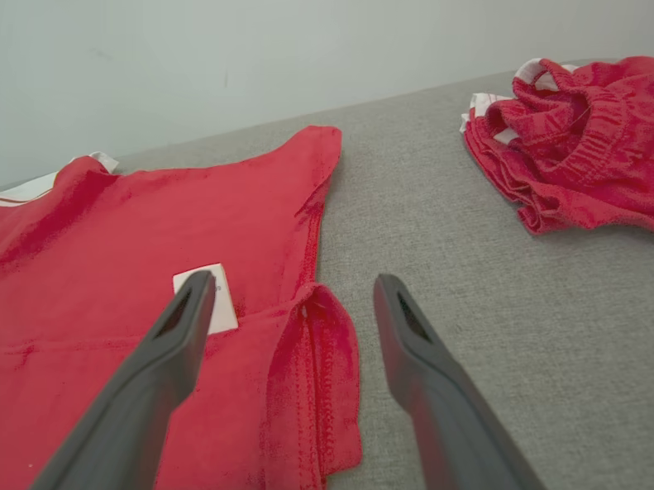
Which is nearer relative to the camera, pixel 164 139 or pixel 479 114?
pixel 479 114

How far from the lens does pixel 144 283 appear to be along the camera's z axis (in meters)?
0.24

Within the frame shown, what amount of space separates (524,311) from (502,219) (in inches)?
2.45

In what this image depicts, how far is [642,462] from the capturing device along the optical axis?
14.5 centimetres

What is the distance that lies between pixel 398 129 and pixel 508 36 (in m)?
0.35

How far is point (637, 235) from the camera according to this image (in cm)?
21.2

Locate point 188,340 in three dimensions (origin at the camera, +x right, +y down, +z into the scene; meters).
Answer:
(-0.029, 0.020, 0.085)

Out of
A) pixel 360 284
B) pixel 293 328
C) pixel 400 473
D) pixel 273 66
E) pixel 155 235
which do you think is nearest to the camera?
pixel 400 473

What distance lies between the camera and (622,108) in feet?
0.69

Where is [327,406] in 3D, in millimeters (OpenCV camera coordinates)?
(0, 64, 166)

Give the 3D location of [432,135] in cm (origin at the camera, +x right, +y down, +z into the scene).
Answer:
(8.0, -8.3, 31.7)

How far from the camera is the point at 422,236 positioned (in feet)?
0.76

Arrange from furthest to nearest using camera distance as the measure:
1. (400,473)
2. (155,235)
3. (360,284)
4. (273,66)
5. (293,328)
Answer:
(273,66)
(155,235)
(360,284)
(293,328)
(400,473)

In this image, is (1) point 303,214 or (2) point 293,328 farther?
(1) point 303,214

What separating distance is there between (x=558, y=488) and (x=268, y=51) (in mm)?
560

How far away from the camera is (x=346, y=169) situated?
29.9 cm

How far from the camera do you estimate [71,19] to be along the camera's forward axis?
507 mm

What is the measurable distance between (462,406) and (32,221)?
12.53 inches

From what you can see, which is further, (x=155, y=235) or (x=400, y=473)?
(x=155, y=235)

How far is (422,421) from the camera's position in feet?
0.24

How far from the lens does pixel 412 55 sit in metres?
0.57

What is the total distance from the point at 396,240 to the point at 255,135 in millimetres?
225

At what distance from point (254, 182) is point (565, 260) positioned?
7.86 inches
